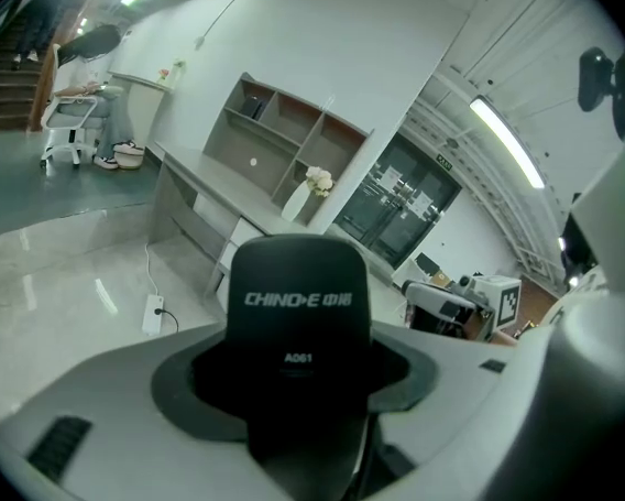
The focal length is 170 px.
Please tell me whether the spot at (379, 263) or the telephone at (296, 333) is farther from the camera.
the spot at (379, 263)
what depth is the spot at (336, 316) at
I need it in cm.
7.6 cm
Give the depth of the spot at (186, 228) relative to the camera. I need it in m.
0.964 m
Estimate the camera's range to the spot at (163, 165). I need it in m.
0.650 m
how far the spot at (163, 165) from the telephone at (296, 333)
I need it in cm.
112.2 cm
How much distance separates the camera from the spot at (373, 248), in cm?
381.2 cm
